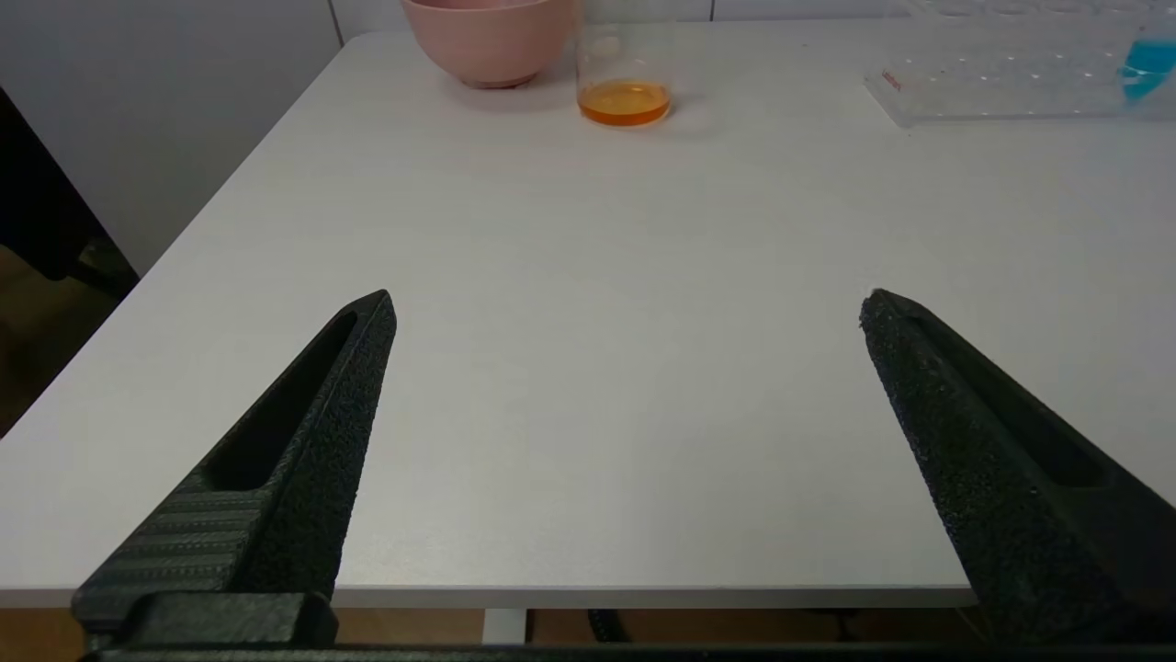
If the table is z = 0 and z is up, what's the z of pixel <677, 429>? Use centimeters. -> 0.0 cm
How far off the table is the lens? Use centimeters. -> 21.5 cm
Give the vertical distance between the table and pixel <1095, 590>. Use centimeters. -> 14.8 cm
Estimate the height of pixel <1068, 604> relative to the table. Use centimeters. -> 14.3 cm
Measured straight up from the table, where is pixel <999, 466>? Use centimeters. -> 14.3 cm
